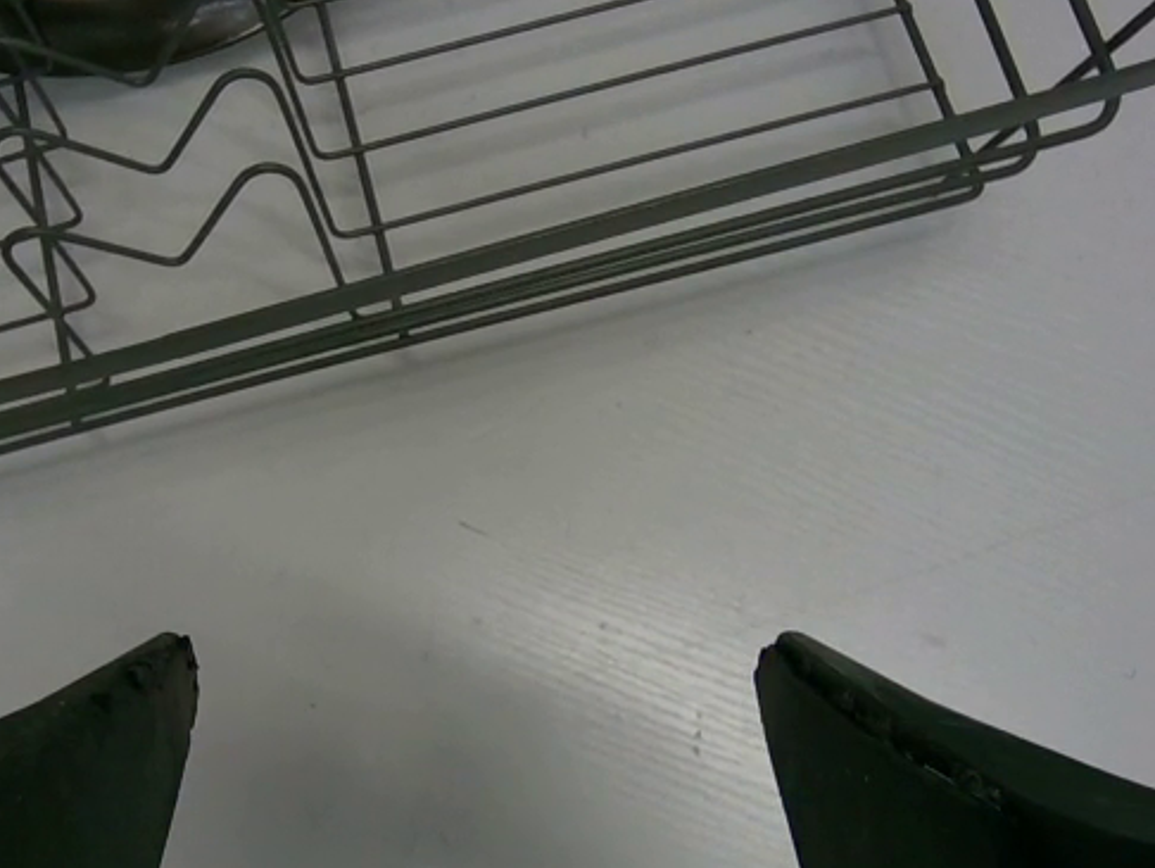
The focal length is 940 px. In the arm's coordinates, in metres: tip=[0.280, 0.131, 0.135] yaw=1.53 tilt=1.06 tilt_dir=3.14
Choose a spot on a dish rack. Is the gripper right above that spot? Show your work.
Dish rack: pixel (509, 127)
Going straight down, the gripper lands at: (512, 685)
Gap right in the image ≈ 0.002 m
Gap up in the image ≈ 0.192 m
Image right, in the arm's axes = (cos(yaw), sin(yaw)) = (cos(1.53), sin(1.53)) = (0.041, 0.999)
Image up, in the arm's axes = (-sin(yaw), cos(yaw)) = (-0.999, 0.041)
Move = gap right × image right + gap up × image up = 0.002 × (0.041, 0.999) + 0.192 × (-0.999, 0.041) = (-0.192, 0.010) m
Target = tip + move = (0.280, 0.131) + (-0.192, 0.010) = (0.088, 0.141) m
Length of the move = √((-0.192)² + 0.010²) = 0.192 m
Lined up (within 0.02 m)? 0.192 ≥ 0.02, so no
